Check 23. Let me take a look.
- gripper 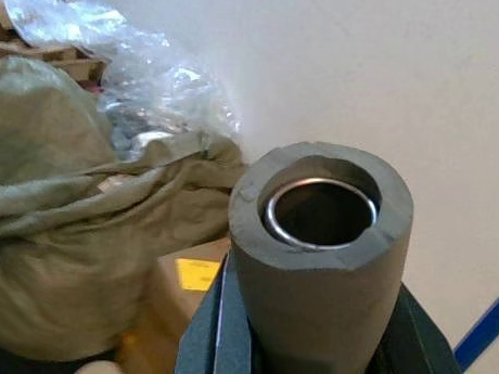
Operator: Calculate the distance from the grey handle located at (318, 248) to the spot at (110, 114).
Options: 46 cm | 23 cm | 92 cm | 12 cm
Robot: 92 cm
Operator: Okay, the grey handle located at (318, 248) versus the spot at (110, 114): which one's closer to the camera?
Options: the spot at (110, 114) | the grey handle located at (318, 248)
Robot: the grey handle located at (318, 248)
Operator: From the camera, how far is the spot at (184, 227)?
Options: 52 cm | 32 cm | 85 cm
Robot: 85 cm
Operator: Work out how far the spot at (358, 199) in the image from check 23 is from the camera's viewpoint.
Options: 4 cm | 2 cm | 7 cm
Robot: 7 cm
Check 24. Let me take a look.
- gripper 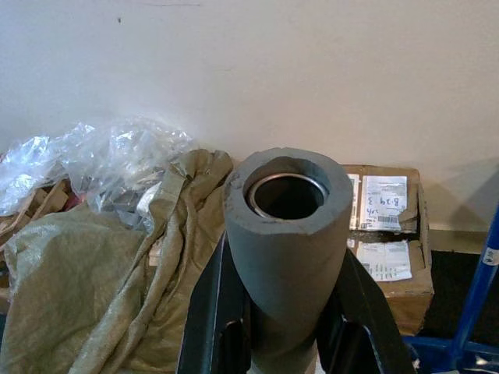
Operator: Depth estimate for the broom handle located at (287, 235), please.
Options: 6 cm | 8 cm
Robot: 6 cm
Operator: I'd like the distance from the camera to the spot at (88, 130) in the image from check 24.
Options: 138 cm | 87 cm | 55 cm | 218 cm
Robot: 87 cm
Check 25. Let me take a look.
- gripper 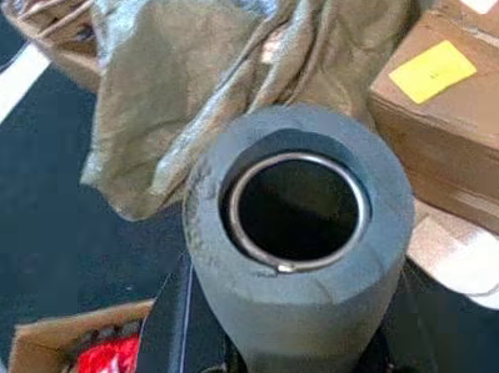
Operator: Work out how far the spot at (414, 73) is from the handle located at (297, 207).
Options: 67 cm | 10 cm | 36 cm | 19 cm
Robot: 67 cm
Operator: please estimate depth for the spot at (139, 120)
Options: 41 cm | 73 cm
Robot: 73 cm
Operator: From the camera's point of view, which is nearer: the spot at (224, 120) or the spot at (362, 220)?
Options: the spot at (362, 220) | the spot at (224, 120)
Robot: the spot at (362, 220)
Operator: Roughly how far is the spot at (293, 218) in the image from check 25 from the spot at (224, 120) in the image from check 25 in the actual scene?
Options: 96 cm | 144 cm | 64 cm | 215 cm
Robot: 64 cm
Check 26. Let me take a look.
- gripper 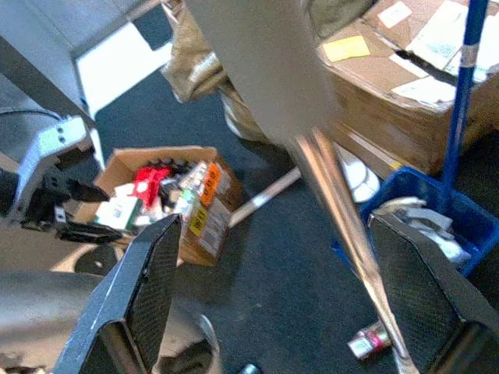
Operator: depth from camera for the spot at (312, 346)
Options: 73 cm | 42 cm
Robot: 73 cm
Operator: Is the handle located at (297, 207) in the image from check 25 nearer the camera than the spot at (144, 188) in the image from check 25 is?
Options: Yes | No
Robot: Yes
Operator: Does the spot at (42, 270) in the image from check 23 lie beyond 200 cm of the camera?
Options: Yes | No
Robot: No
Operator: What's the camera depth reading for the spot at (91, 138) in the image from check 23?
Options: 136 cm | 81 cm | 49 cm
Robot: 81 cm
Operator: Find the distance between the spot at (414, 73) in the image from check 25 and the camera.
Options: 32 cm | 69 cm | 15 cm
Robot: 69 cm
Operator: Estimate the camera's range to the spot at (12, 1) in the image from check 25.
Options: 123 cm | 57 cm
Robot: 123 cm
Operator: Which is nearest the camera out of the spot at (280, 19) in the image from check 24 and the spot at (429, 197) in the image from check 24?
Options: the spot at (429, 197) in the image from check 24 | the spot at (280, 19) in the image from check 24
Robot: the spot at (280, 19) in the image from check 24
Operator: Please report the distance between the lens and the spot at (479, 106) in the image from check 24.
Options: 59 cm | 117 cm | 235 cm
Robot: 59 cm
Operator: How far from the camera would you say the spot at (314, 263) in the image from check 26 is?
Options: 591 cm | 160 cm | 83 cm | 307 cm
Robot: 83 cm
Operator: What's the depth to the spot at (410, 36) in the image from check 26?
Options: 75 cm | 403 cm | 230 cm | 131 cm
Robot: 75 cm
